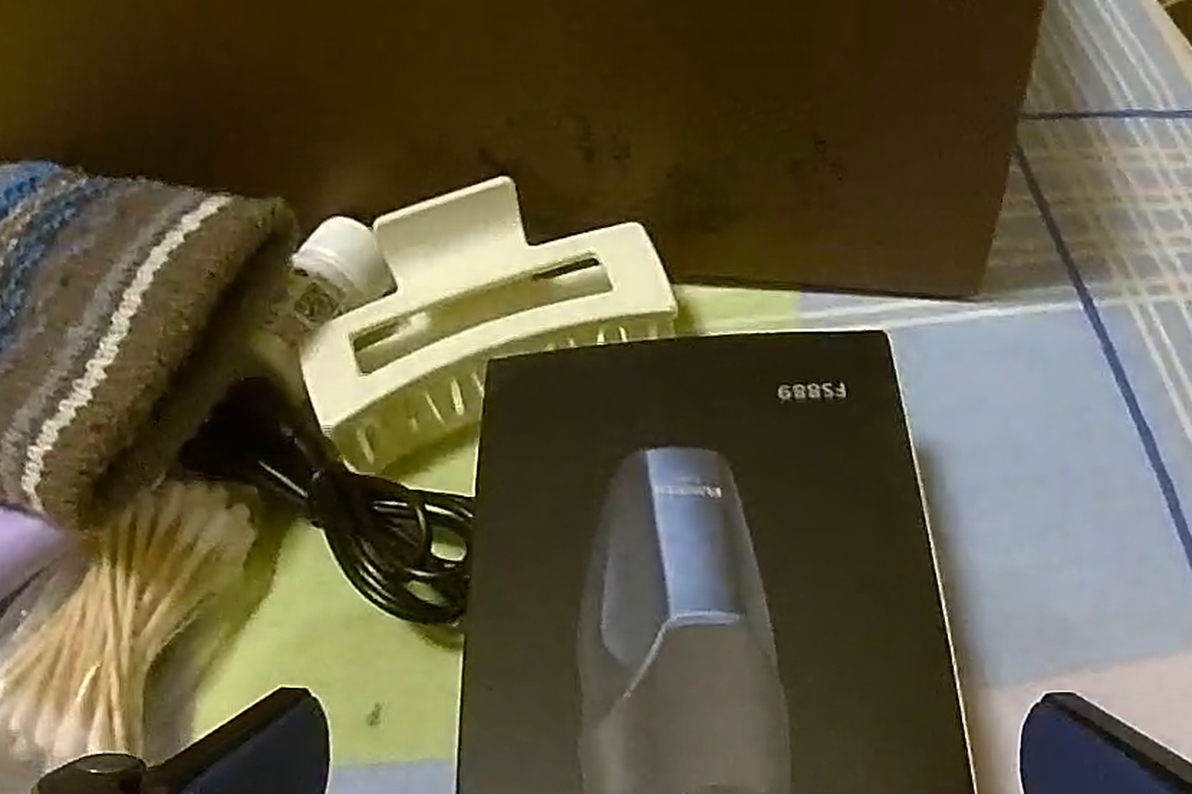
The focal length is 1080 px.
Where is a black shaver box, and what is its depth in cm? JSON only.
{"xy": [718, 672], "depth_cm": 14.6}
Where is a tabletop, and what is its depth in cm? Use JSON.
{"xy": [1178, 369], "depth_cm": 24.9}
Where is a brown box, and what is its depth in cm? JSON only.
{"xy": [420, 55], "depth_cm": 22.2}
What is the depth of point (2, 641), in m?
0.21
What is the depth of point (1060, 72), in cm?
31.9
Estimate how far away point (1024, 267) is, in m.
0.27
